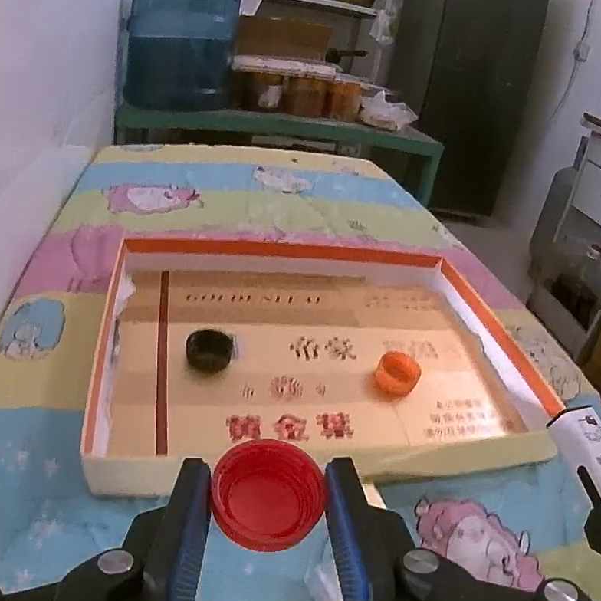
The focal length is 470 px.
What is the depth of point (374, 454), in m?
0.23
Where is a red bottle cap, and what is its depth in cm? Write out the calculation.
Location: (268, 495)
Edge pixels: (268, 439), (268, 552)
Apparent span = 552 - 439 = 113 px
Actual span ≈ 3.0 cm
Distance = focal length · actual span / apparent span = 470 · 3.0 / 113 = 12.5 cm
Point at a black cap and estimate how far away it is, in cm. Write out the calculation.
Location: (208, 349)
Edge pixels: (185, 354), (236, 349)
Apparent span = √((236 - 185)² + (354 - 349)²) = 51 px
Actual span ≈ 3.3 cm
Distance = focal length · actual span / apparent span = 470 · 3.3 / 51 = 30.4 cm
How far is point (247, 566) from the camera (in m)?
0.20
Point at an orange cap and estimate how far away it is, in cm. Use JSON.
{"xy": [396, 375], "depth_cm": 31.8}
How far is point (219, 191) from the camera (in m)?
0.57
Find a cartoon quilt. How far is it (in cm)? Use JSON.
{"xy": [31, 505], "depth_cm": 20.8}
